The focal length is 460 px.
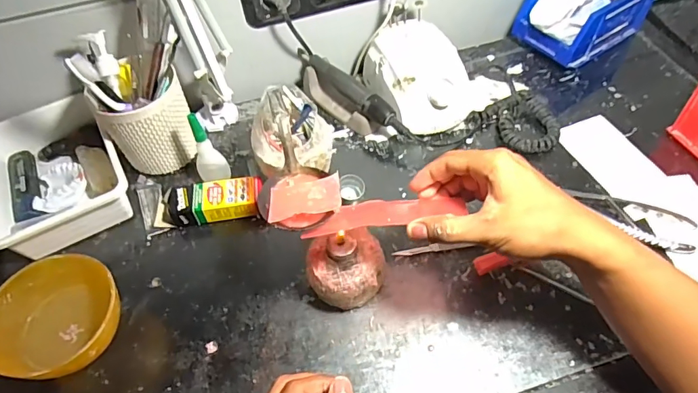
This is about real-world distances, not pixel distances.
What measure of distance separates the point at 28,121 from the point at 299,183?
0.370m

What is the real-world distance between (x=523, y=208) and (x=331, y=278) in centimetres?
17.8

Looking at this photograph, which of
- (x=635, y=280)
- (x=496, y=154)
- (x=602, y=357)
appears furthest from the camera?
(x=602, y=357)

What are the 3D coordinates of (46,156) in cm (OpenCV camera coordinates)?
(-37.4, -5.0, 56.9)

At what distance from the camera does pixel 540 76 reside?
634 millimetres

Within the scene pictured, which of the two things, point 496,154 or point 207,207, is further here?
point 207,207

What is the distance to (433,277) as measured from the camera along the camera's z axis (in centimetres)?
47.1

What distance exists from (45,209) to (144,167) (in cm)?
11.2

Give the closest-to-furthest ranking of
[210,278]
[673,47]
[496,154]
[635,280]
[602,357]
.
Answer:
[635,280]
[496,154]
[602,357]
[210,278]
[673,47]

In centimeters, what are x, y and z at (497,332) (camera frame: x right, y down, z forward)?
(14.0, 12.8, 43.3)

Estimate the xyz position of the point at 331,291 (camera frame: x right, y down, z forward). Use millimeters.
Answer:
(-16, 87, 422)

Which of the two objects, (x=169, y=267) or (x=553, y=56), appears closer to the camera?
(x=169, y=267)

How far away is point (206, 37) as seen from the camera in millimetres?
493

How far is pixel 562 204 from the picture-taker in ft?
1.136

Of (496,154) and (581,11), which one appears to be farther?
(581,11)

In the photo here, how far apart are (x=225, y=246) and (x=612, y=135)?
47.9 centimetres

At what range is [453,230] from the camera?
1.132ft

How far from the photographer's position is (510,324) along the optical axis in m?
0.436

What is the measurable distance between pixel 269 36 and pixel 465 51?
0.282 m

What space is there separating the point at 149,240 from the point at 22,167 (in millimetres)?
193

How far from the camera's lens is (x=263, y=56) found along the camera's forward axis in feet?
2.001

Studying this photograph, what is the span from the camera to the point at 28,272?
42.6cm

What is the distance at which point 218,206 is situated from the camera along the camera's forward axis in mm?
501
